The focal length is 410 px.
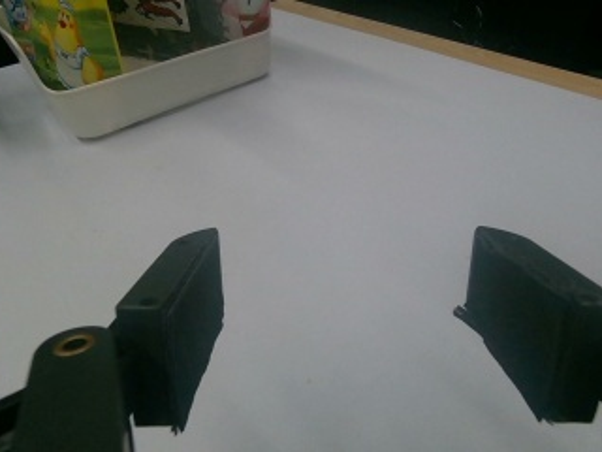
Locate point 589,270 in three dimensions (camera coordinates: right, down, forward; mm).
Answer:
(166, 25, 229)

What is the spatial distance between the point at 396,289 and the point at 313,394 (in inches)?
2.98

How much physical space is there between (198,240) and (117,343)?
0.101 feet

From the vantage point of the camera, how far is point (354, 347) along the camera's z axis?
20.6 centimetres

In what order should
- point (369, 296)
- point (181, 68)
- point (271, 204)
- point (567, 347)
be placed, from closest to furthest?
point (567, 347)
point (369, 296)
point (271, 204)
point (181, 68)

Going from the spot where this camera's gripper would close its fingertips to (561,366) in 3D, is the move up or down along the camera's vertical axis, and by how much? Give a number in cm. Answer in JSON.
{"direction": "down", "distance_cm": 1.7}

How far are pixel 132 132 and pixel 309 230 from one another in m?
0.215

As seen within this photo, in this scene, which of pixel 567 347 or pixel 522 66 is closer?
pixel 567 347

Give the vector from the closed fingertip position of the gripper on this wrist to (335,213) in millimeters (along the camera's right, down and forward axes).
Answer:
(13, -15, 167)

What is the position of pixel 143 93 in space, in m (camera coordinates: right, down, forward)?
(-0.141, -0.119, 0.369)

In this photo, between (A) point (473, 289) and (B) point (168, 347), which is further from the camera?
(A) point (473, 289)

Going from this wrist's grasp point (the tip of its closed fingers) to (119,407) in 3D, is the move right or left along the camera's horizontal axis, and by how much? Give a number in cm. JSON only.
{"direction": "left", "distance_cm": 3.5}

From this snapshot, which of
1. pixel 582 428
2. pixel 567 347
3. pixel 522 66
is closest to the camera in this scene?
pixel 567 347

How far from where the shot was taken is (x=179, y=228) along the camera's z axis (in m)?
0.280

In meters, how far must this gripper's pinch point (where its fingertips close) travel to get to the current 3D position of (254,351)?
0.118

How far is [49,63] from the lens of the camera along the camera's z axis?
0.356 metres

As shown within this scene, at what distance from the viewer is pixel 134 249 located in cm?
26.9

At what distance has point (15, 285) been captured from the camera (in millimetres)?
253

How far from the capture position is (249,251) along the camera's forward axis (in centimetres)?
26.0

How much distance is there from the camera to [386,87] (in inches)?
16.21

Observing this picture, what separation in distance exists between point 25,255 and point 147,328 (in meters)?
0.259

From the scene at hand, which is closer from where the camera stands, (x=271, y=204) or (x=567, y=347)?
(x=567, y=347)

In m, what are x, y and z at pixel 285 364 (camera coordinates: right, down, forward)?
(-0.008, 0.068, 0.202)

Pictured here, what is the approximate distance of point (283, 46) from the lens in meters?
0.512

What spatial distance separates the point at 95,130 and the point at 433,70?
34.2 cm

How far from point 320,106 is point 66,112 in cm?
22.2

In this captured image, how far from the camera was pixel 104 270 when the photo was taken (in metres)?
0.257
